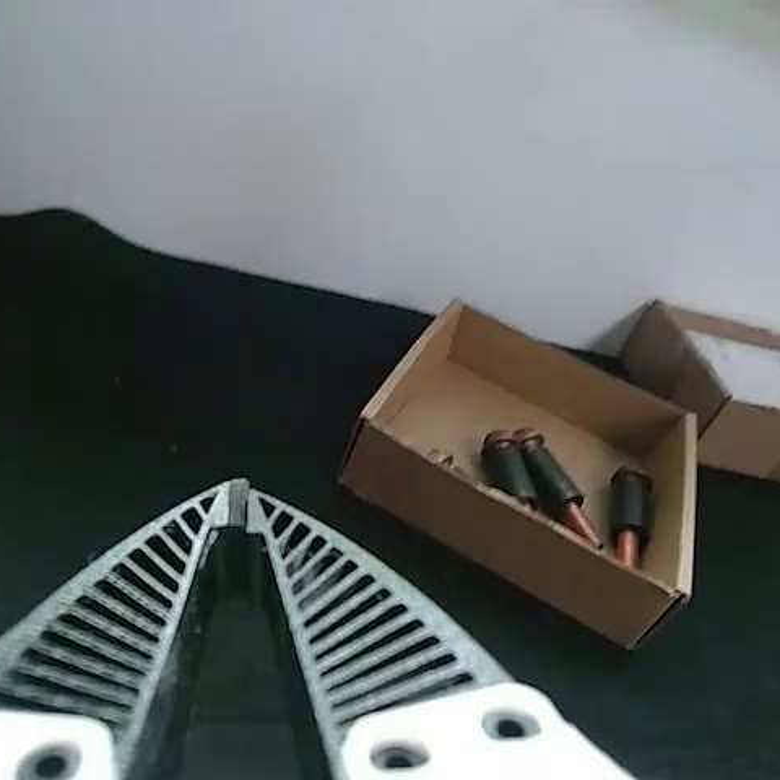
<question>Can I get the width of the cardboard box at pixel <512, 561> in centimetres? Just the number.</question>
<answer>15.6</answer>
